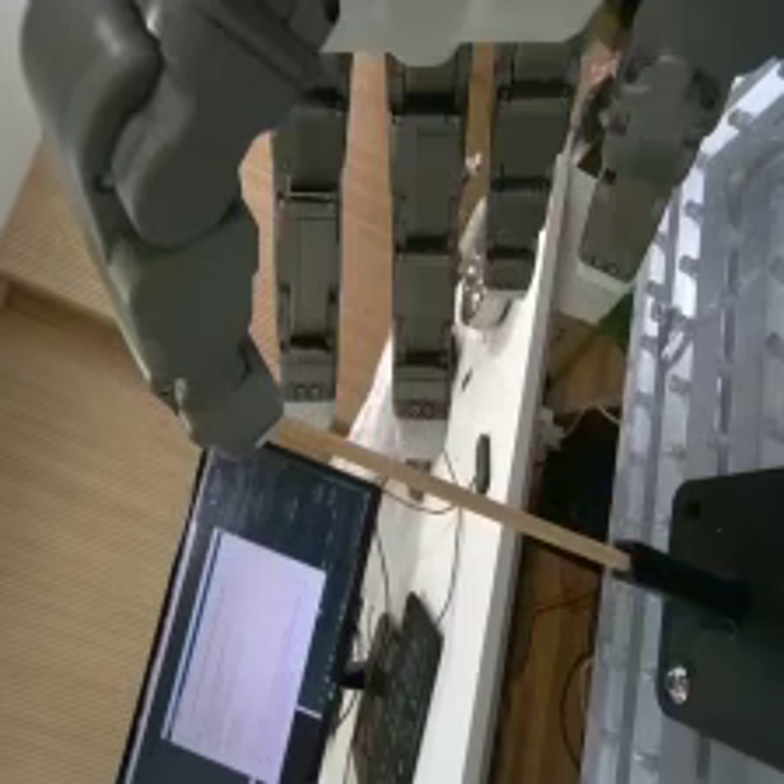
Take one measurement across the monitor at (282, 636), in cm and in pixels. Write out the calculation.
Real span ≈ 32.6 cm
Edges: (167, 606), (349, 654)
Apparent span = √((349 - 167)² + (654 - 606)²) = 188 px
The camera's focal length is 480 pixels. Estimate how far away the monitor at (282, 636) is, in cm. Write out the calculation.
Distance = focal length × real span / apparent span = 480 × 32.6 / 188 = 83.2 cm
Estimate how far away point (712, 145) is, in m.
0.253
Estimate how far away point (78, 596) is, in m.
2.295
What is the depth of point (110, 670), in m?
2.266
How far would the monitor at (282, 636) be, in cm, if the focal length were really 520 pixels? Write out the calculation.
Distance = focal length × real span / apparent span = 520 × 32.6 / 188 = 90.2 cm
